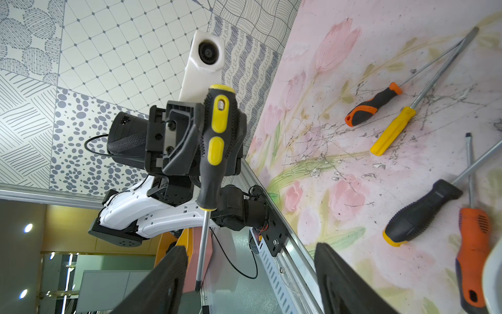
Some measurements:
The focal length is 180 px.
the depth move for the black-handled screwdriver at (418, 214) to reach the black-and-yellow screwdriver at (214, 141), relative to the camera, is closer
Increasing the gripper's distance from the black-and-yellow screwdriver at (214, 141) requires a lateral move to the right.
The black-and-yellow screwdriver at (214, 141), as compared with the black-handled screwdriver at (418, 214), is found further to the left in the image.
